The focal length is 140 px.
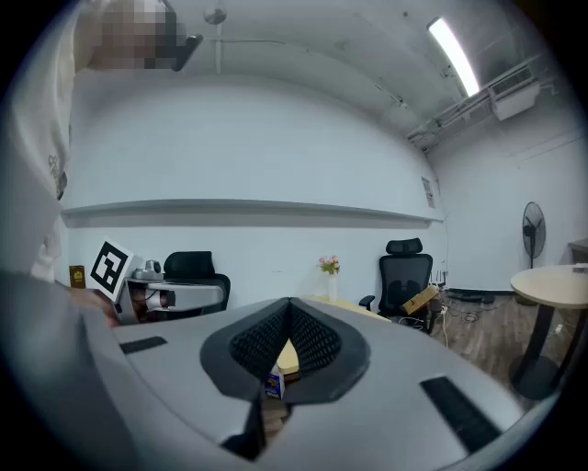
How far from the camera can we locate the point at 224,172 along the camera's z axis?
876mm

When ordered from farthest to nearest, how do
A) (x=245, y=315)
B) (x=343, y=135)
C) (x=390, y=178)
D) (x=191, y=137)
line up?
(x=390, y=178) > (x=343, y=135) > (x=191, y=137) > (x=245, y=315)

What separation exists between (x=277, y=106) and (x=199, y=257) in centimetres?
150.2

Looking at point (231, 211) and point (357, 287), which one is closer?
point (231, 211)

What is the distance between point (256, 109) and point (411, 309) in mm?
2255

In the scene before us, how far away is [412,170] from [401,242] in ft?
4.720

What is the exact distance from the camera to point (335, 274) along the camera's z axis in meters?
1.014

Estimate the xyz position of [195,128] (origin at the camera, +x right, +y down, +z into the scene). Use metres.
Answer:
(-0.793, -0.835, 0.833)

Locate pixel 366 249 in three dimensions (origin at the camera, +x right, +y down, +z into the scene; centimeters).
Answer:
(77.2, 19.5, 136.7)

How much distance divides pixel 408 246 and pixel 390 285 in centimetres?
44.4

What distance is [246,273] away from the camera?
3.243 ft

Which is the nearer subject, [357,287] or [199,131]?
[199,131]

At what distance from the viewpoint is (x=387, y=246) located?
4.278 feet

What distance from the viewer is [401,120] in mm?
1621

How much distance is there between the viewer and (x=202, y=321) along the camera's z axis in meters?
0.062

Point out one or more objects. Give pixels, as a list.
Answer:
- small blue box (274, 381)

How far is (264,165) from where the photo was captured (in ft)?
3.184

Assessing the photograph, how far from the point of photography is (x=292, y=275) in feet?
3.587
